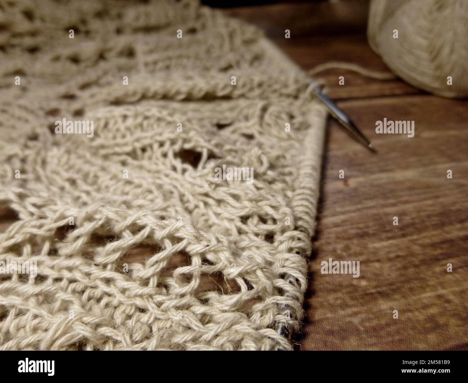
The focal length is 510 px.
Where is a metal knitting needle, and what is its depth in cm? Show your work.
Location: (343, 118)
Edge pixels: (308, 82), (374, 152)
Size in pixels = √((374 - 308)² + (152 - 82)²) = 96 px
Actual size ≈ 3.2 cm
Depth = focal length · actual size / size in pixels = 510 · 3.2 / 96 = 17.0 cm
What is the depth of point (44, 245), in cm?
12.8
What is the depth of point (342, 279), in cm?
13.1
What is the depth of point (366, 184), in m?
0.152
